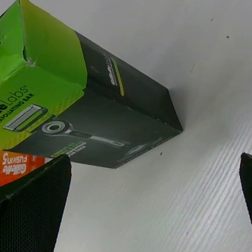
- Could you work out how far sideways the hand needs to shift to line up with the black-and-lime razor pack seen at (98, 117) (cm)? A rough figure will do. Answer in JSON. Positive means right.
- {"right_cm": -4}
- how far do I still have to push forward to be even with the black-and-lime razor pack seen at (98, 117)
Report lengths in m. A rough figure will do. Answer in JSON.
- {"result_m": 0.07}
